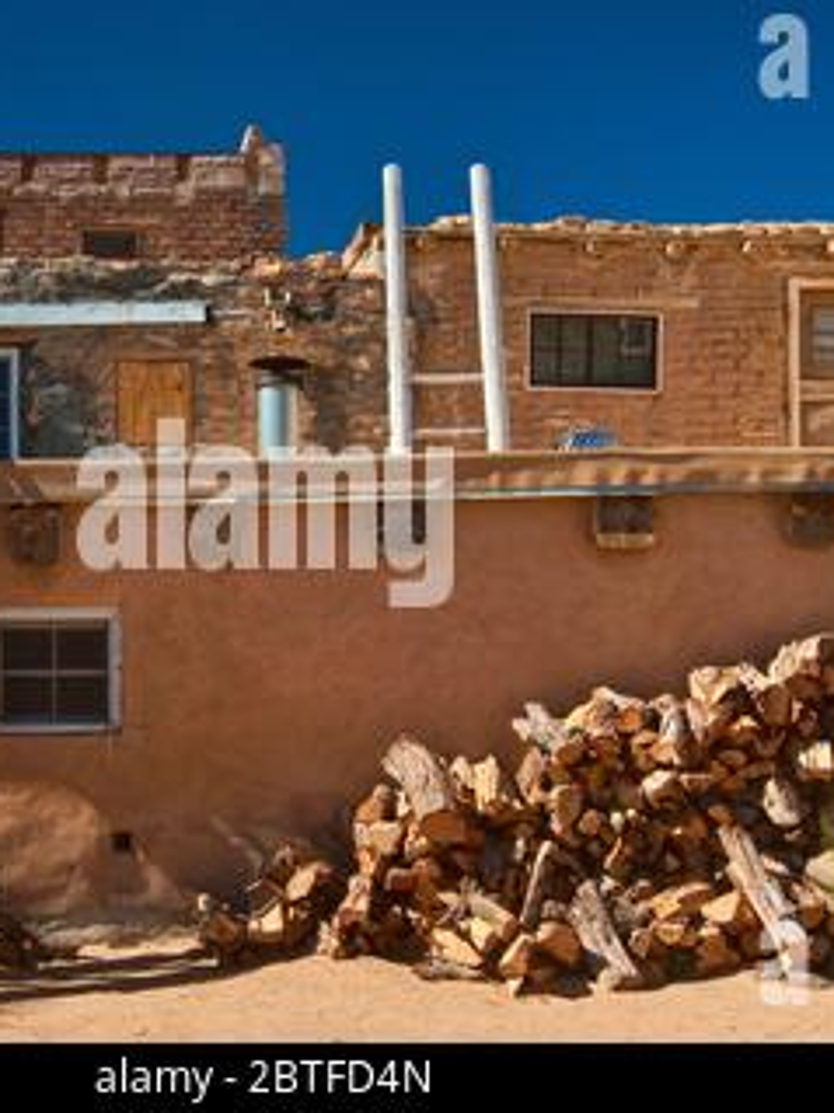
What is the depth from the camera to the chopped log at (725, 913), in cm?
734.8
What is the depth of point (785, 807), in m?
7.64
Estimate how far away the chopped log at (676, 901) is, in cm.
746.1
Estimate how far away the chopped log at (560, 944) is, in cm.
730.9
